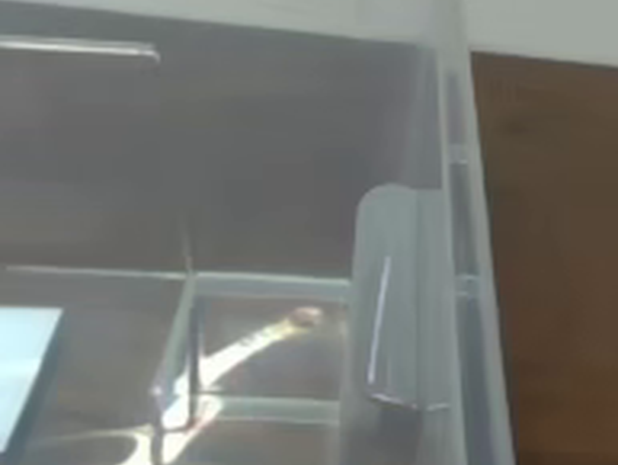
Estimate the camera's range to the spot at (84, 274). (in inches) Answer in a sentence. The spot at (84, 274) is at a depth of 15.5 inches.
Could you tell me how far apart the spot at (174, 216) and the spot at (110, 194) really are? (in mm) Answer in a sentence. Between the spot at (174, 216) and the spot at (110, 194), the distance is 23 millimeters.
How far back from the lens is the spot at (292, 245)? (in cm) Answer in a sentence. The distance from the camera to the spot at (292, 245) is 37.7 centimeters.
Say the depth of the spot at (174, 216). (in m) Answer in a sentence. From the lens, the spot at (174, 216) is about 0.376 meters away.
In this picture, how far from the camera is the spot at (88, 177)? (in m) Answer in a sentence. The spot at (88, 177) lies at roughly 0.372 meters from the camera.
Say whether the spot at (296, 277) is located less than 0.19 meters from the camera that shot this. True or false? False.
